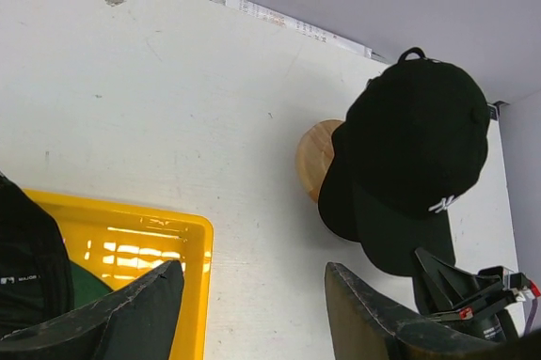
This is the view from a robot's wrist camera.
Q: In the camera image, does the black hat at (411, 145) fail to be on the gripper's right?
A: no
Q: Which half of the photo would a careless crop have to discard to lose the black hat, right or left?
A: right
